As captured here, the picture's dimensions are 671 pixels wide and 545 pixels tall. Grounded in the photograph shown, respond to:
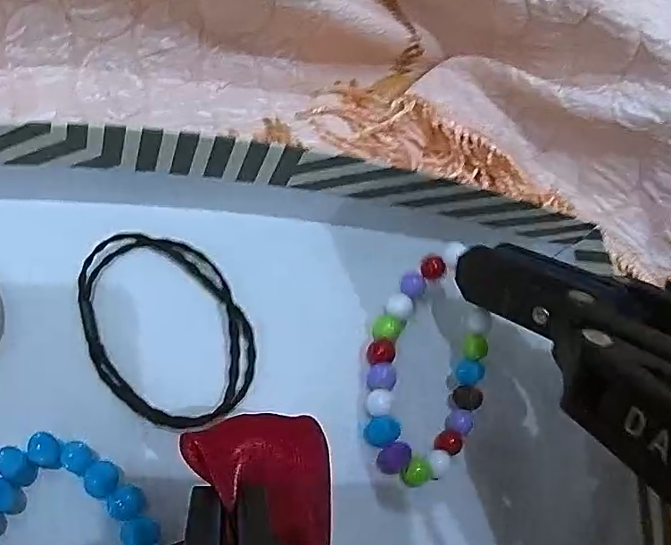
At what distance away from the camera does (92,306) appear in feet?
0.503

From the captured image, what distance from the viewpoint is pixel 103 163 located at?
158 mm

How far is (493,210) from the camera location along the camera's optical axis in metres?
0.216

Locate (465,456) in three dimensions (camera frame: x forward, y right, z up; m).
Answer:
(0.187, 0.049, -0.064)

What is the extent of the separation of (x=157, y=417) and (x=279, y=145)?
0.297 ft

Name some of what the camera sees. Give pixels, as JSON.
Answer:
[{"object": "multicoloured bead bracelet", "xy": [419, 371]}, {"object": "red bow", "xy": [277, 469]}, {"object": "blue bead bracelet", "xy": [45, 540]}]

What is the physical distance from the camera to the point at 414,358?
0.645 feet

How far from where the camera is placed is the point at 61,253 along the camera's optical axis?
15.8cm

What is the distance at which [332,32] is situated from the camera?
8.97 inches

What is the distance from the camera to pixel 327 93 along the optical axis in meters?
0.253

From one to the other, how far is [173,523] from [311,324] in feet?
0.262

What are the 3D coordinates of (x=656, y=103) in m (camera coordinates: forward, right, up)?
(0.230, 0.161, 0.089)

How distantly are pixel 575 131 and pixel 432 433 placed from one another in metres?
0.181

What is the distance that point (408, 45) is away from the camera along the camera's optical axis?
0.829 ft

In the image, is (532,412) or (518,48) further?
(518,48)

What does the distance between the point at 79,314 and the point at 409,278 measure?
0.396 ft

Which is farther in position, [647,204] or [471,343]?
[647,204]

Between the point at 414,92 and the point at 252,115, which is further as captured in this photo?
the point at 414,92
